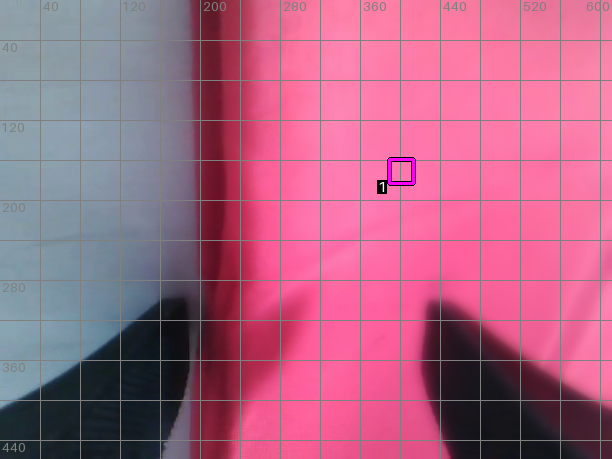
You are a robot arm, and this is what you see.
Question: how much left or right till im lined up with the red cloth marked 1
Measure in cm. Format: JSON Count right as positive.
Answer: {"right_cm": 2.9}

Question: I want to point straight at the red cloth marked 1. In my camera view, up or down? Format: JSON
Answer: {"answer": "up"}

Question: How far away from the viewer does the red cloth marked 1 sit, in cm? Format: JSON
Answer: {"answer_cm": 14.7}

